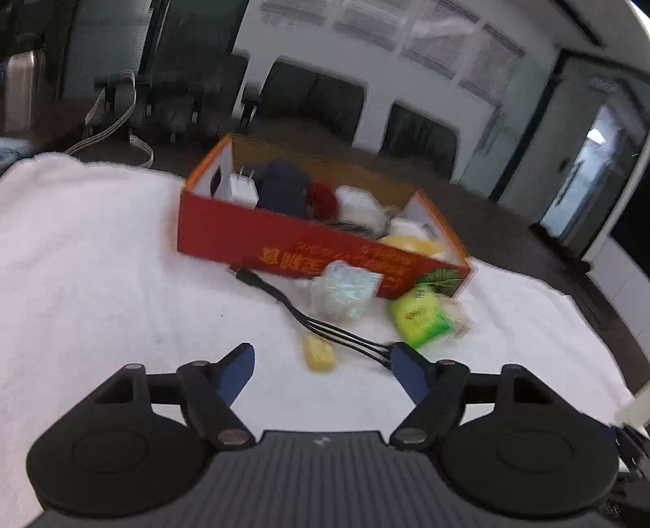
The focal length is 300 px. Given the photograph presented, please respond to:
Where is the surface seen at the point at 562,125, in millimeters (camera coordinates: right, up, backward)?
(2894, 1817, -2503)

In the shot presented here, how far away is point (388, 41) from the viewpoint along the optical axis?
207.7 cm

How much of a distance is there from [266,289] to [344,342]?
0.09 m

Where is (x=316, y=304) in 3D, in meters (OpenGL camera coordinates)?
(-0.007, -0.026, -0.264)

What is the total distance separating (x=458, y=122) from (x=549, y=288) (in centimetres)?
269.4

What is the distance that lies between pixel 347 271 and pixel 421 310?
0.09 m

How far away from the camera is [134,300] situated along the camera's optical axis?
220mm

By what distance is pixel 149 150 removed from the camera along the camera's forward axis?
1.460 ft

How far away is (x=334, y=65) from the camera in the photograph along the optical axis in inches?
87.63

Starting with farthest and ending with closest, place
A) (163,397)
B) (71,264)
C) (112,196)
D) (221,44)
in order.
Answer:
(221,44)
(112,196)
(71,264)
(163,397)

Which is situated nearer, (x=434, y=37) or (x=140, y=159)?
(x=140, y=159)

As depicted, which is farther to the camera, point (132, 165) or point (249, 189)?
point (132, 165)

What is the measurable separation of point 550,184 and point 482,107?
5.016ft

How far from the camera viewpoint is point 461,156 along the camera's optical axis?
9.303ft

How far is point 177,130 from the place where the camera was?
0.48m

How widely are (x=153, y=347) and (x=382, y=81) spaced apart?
113.55 inches

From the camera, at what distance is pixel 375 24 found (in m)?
1.97

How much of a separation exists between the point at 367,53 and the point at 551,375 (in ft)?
9.13

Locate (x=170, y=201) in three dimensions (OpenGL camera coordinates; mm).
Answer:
(-191, 90, -334)

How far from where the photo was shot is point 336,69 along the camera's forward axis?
2.25 m

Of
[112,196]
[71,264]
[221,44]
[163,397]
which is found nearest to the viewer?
[163,397]

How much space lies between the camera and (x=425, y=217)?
44.4 cm

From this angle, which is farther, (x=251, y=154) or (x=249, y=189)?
(x=251, y=154)
